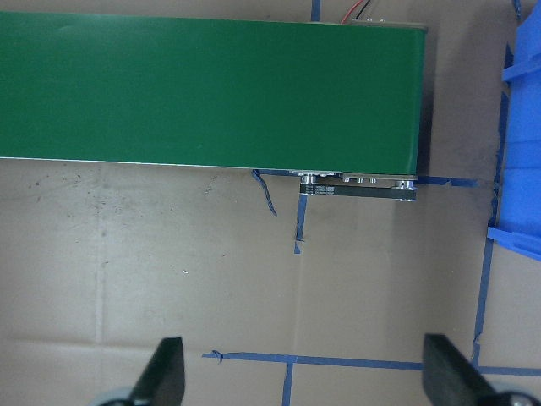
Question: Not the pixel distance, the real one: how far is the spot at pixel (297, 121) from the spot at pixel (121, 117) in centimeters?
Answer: Taking depth into account, the spot at pixel (297, 121) and the spot at pixel (121, 117) are 18.3 centimeters apart.

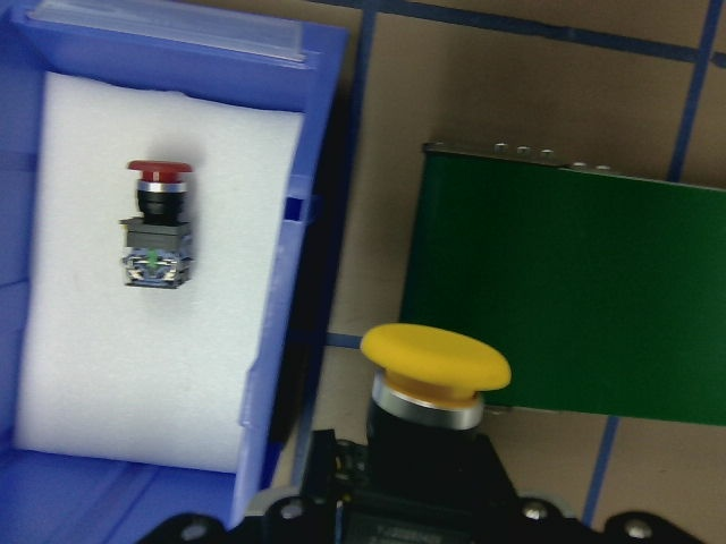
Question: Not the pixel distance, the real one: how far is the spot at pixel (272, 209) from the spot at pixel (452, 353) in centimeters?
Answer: Taking depth into account, the spot at pixel (272, 209) and the spot at pixel (452, 353) are 23.1 centimeters apart.

